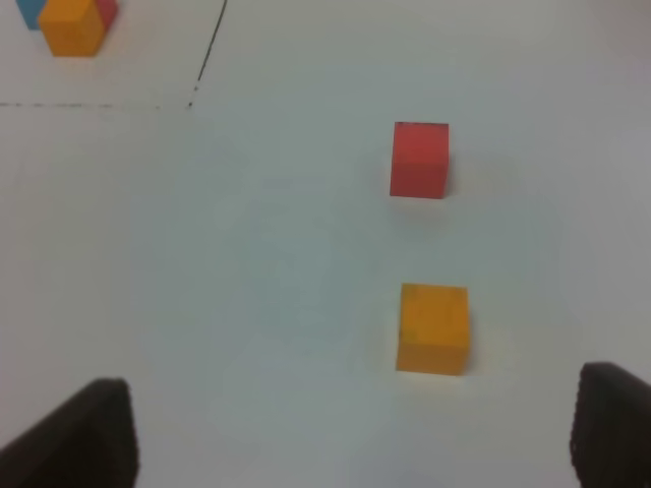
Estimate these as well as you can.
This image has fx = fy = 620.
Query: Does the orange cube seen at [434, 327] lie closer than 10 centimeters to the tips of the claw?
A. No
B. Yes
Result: A
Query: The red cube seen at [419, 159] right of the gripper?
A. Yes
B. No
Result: A
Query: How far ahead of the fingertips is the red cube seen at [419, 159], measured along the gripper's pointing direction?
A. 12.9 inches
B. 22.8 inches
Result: A
